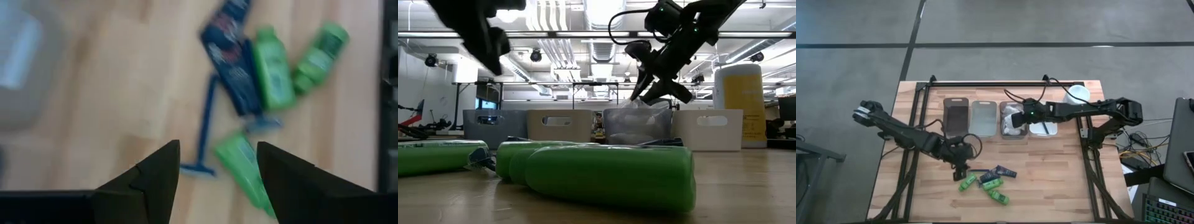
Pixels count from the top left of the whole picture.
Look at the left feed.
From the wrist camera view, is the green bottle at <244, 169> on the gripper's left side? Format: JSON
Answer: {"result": false}
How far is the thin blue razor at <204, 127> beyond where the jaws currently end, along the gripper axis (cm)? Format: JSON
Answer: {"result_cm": 11.3}
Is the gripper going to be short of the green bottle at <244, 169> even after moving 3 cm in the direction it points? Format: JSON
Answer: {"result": true}
